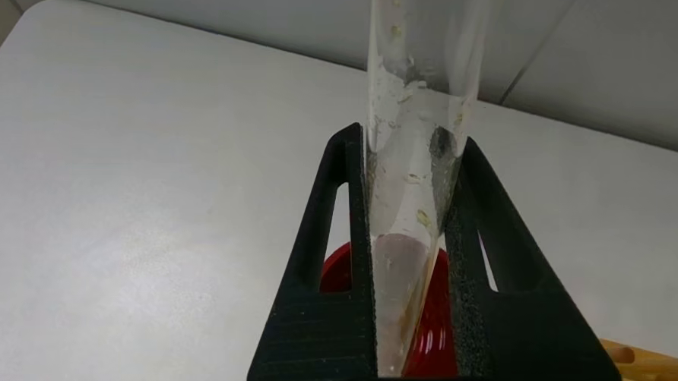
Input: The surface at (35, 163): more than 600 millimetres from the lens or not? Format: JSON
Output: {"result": false}
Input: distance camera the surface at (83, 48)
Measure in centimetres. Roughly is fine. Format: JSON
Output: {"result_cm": 39}
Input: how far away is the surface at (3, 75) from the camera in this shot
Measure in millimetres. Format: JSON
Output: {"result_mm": 379}
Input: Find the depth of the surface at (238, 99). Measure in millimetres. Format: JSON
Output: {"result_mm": 377}
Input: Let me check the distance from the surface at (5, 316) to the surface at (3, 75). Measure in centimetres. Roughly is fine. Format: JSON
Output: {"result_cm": 18}
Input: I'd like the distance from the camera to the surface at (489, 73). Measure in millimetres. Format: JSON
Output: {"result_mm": 361}
